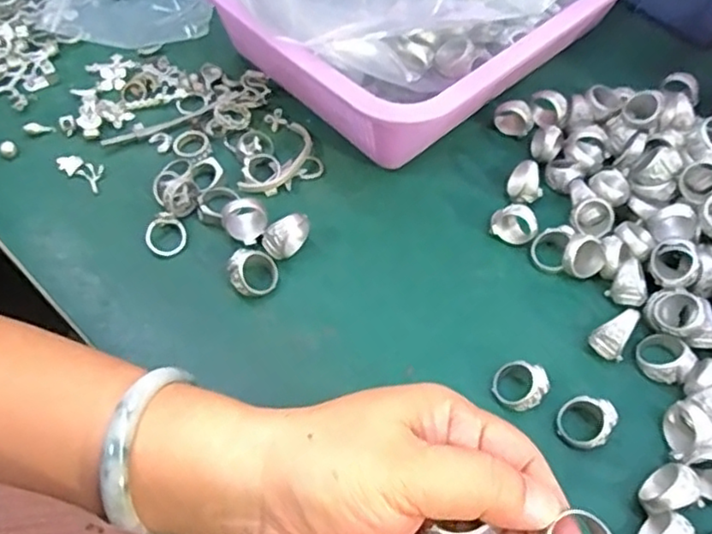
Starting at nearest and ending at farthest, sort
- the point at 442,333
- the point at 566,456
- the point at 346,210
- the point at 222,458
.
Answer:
the point at 222,458 → the point at 566,456 → the point at 442,333 → the point at 346,210

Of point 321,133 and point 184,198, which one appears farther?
point 321,133

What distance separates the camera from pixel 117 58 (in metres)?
0.45

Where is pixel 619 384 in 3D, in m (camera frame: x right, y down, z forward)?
(0.141, 0.063, 0.341)

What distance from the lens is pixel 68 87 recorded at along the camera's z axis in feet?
1.42

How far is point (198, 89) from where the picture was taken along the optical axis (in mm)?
438

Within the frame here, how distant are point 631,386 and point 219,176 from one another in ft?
0.87

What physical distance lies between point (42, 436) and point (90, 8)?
0.36m

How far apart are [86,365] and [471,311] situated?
0.675 feet

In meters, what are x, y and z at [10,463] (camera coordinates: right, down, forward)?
(-0.128, 0.073, 0.235)

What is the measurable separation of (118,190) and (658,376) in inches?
12.94

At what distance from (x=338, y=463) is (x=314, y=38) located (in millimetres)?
222

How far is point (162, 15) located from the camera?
1.560ft

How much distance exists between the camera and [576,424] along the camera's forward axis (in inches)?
12.89

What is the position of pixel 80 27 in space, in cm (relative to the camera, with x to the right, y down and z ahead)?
(-19.9, -17.3, 46.1)

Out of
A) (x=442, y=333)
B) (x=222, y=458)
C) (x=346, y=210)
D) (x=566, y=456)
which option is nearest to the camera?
(x=222, y=458)

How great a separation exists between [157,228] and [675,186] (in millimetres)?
308

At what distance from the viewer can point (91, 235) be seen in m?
0.37

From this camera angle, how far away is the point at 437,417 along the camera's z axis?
0.743ft

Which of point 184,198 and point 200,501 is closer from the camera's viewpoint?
point 200,501

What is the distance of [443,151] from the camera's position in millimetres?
428

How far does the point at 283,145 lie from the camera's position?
0.42m

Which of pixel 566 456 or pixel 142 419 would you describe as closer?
pixel 142 419
